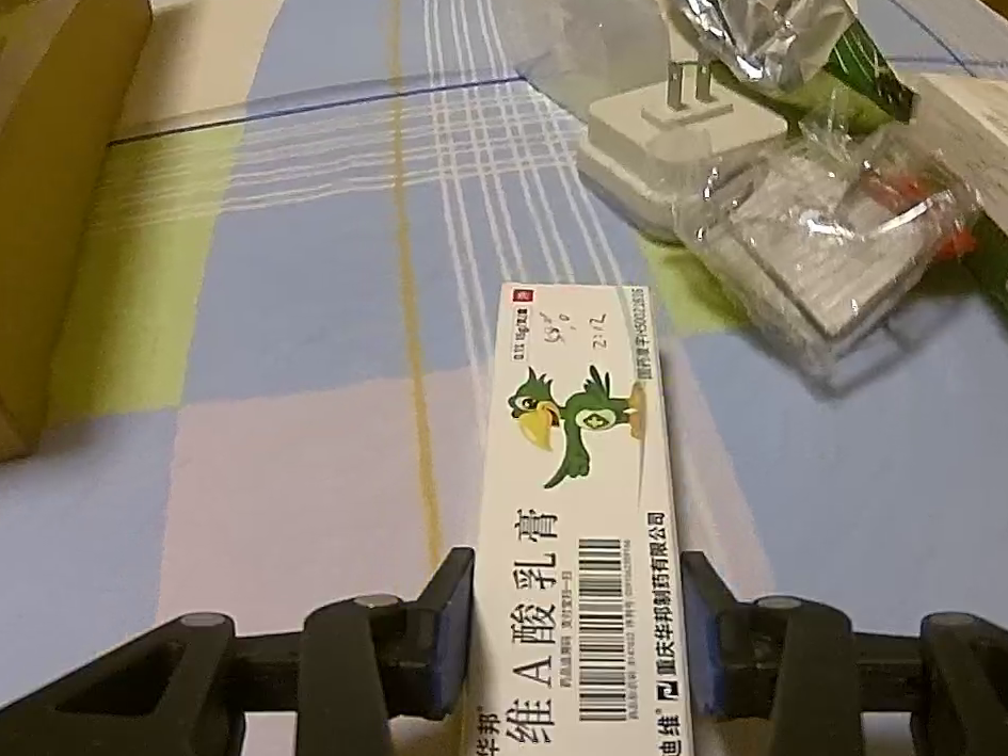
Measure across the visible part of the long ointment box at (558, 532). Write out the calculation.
True size ≈ 4.0 cm
Endpoints: (479, 531), (679, 535)
Size in the image = √((679 − 479)² + (535 − 531)²) = 200 px
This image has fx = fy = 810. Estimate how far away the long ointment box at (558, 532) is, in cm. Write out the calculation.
Distance = focal length × true size ÷ size in the image = 810 × 4.0 ÷ 200 = 16.2 cm
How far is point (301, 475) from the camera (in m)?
0.195
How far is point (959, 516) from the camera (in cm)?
19.0
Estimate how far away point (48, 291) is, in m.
0.220
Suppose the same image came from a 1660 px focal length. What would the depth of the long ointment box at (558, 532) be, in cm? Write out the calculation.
Distance = focal length × true size ÷ size in the image = 1660 × 4.0 ÷ 200 = 33.2 cm
